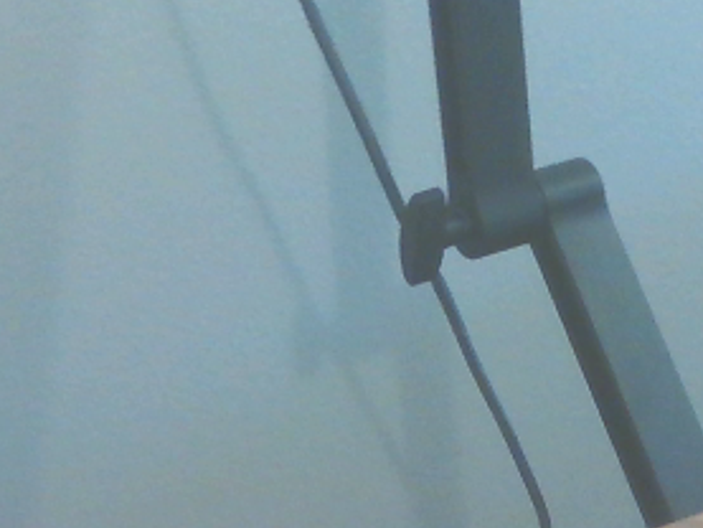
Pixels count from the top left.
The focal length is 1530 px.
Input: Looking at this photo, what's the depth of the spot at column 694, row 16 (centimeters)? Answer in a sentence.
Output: The camera is separated from the spot at column 694, row 16 by 73.9cm.
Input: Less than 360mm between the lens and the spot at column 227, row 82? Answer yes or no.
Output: No
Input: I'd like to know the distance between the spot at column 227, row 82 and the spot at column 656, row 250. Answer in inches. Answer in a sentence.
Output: The Euclidean distance from the spot at column 227, row 82 to the spot at column 656, row 250 measures 10.4in.
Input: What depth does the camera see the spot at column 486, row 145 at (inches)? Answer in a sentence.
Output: The spot at column 486, row 145 is at a depth of 21.1in.
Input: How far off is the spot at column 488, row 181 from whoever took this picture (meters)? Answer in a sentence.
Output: The spot at column 488, row 181 is at a depth of 0.539m.
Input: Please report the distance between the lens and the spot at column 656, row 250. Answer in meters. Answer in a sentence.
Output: Along the camera's viewing axis, the spot at column 656, row 250 is 0.802m out.
